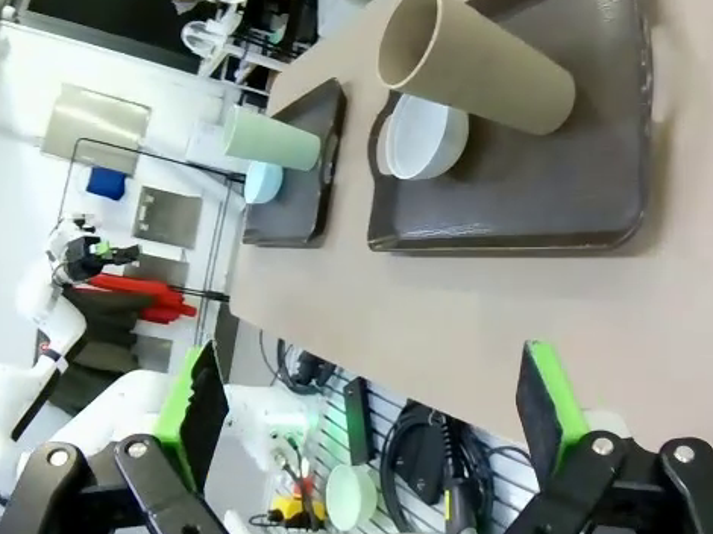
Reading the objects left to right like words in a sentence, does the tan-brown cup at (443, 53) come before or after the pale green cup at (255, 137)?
after
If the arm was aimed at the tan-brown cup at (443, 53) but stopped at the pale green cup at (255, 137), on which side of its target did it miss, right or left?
left
